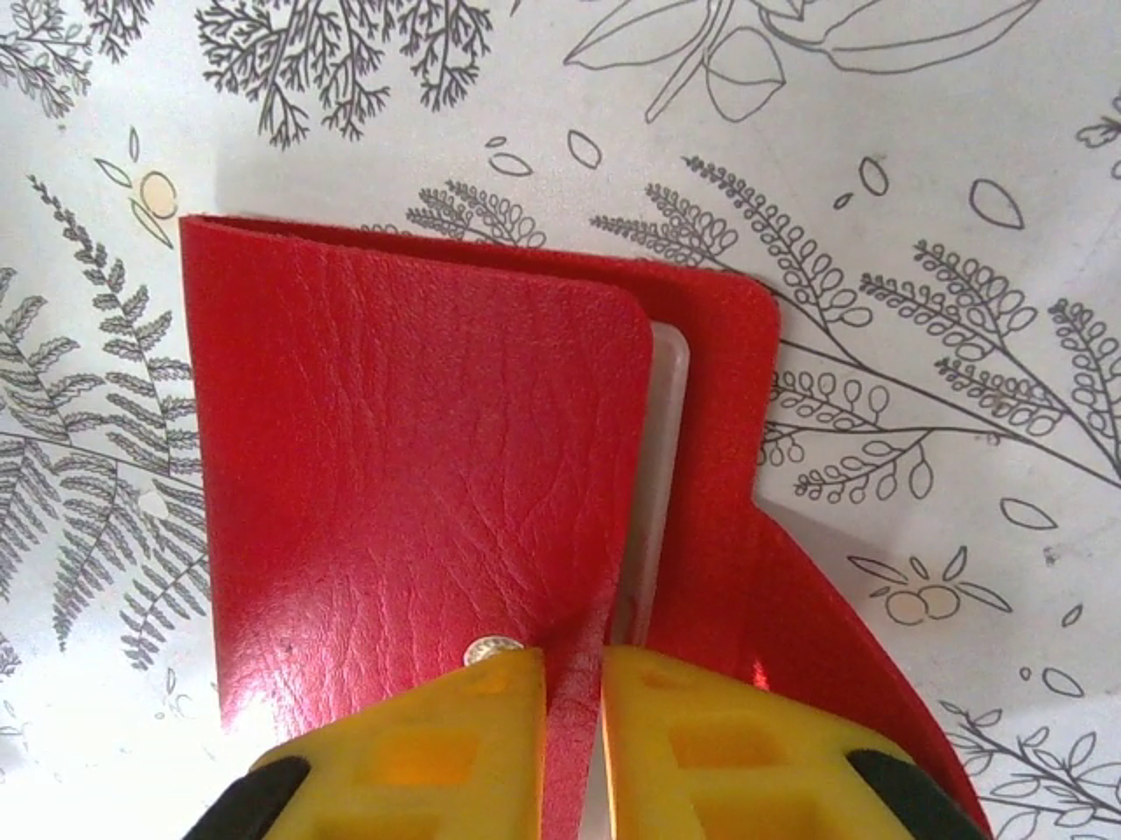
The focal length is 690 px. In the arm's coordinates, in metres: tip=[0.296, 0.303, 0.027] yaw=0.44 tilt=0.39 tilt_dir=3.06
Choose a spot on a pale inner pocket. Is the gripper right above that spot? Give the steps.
Pale inner pocket: at (657, 473)
Going straight down, the gripper lands at: (574, 679)
Error right in the image ≈ 0.011 m
Error up in the image ≈ 0.030 m
Image right, in the arm's axes = (cos(yaw), sin(yaw)) = (cos(0.44), sin(0.44)) = (0.905, 0.426)
Image up, in the arm's axes = (-sin(yaw), cos(yaw)) = (-0.426, 0.905)
Move = error right · image right + error up · image up = 0.011 · (0.905, 0.426) + 0.030 · (-0.426, 0.905) = (-0.003, 0.032) m
Target = tip + move = (0.296, 0.303) + (-0.003, 0.032) = (0.293, 0.335) m
Distance to move = √((-0.003)² + 0.032²) = 0.032 m
Lined up (within 0.02 m)? 0.032 ≥ 0.02, so no
